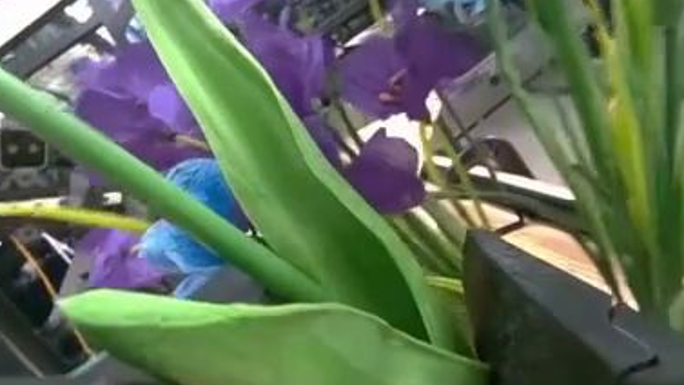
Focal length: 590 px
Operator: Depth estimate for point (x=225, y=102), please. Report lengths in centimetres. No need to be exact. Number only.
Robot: 10
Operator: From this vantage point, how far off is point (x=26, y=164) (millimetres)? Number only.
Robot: 598
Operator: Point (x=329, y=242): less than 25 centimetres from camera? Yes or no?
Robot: yes
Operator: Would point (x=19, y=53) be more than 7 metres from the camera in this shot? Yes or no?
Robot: no
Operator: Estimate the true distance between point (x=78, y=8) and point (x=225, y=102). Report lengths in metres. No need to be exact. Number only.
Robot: 3.46
